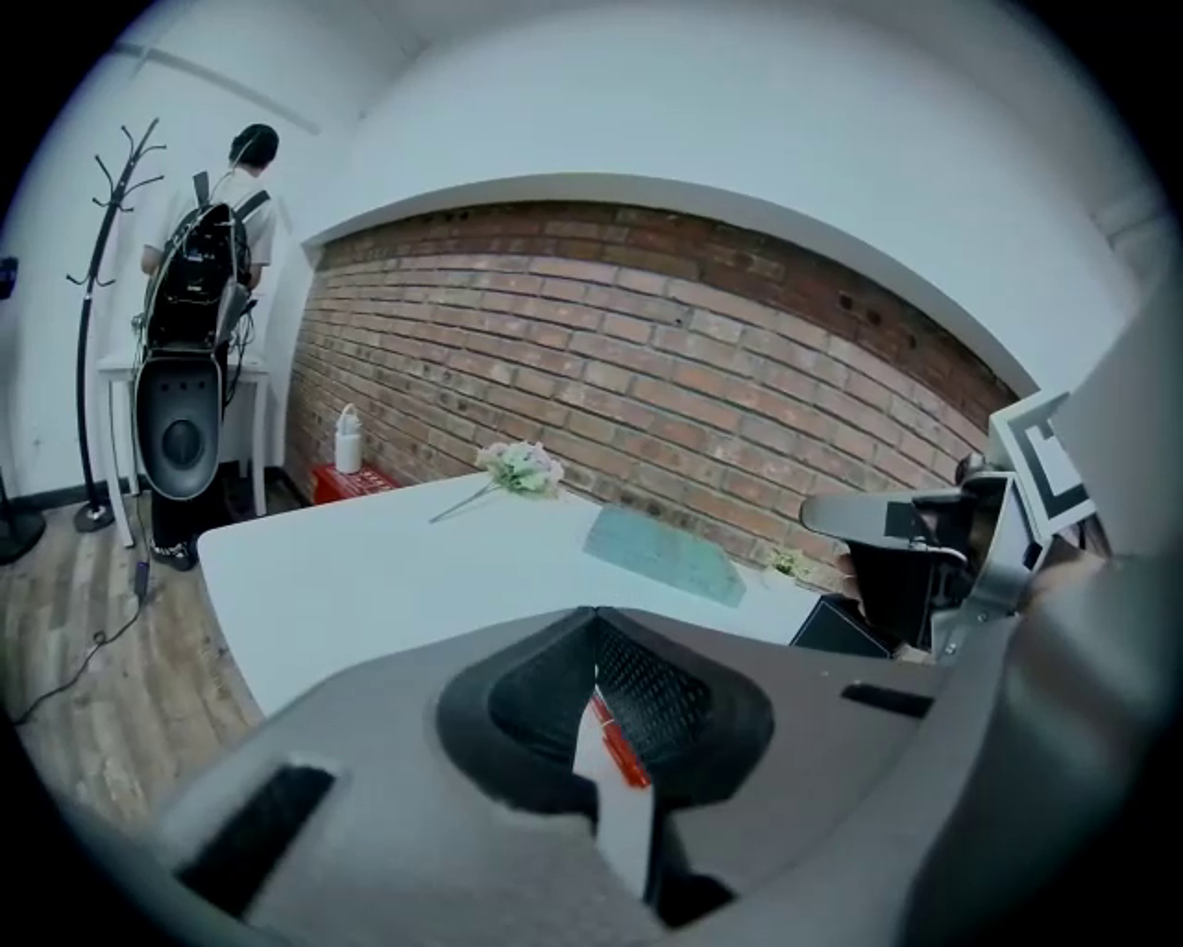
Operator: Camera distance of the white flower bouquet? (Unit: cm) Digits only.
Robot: 51.3
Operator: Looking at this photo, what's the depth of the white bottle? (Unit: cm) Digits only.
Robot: 70.8
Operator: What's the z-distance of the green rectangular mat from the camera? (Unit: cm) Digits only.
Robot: 40.5
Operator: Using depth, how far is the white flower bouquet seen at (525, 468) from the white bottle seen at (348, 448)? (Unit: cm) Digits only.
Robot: 66.9
